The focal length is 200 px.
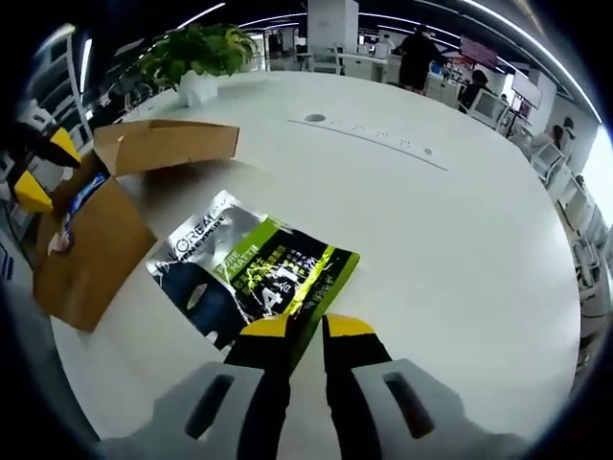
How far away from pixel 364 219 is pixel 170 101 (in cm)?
102.9

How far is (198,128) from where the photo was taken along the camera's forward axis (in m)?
0.16

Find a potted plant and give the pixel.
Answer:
(196, 59)

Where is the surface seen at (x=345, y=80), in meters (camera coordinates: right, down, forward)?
(0.149, -0.564, 0.624)

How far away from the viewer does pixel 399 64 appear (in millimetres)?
1762

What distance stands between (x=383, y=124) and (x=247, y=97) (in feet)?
1.28

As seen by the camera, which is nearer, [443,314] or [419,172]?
[443,314]

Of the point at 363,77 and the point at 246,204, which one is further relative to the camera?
the point at 363,77

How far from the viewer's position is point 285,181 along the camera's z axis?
223mm

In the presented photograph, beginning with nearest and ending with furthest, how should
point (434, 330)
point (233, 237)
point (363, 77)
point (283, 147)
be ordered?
point (434, 330) → point (233, 237) → point (283, 147) → point (363, 77)

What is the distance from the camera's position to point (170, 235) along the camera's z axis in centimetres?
17.7

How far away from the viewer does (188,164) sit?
261mm

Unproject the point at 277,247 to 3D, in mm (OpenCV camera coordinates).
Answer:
(-25, 18, 168)

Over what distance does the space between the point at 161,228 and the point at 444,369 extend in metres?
0.30

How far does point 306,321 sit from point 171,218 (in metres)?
0.18

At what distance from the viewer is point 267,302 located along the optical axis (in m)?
0.14

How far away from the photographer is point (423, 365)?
0.333 ft

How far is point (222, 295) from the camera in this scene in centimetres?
13.9
